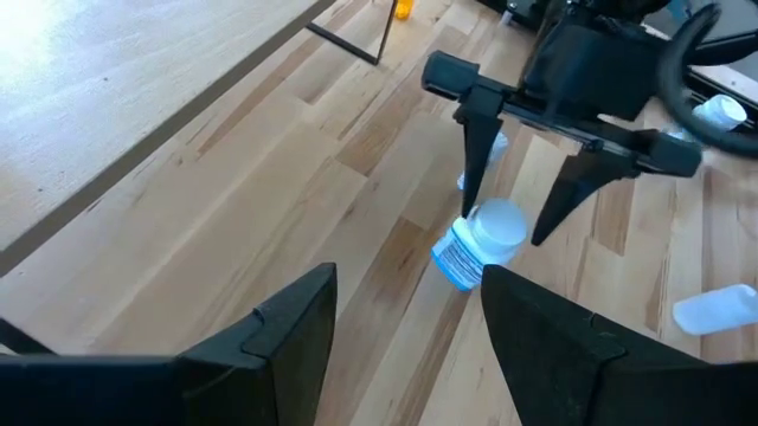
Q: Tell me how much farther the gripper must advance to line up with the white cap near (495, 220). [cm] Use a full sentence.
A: Along where the gripper points, the separation between its tips and the white cap near (495, 220) is 16.6 cm.
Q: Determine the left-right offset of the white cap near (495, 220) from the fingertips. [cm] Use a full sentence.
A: Lining my fingers up with the white cap near (495, 220) takes a sideways move of 7.2 cm right.
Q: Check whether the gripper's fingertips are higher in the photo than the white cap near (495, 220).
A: No.
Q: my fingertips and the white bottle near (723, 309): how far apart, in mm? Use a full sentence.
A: The gap between the jaw tips and the white bottle near (723, 309) is about 372 mm.
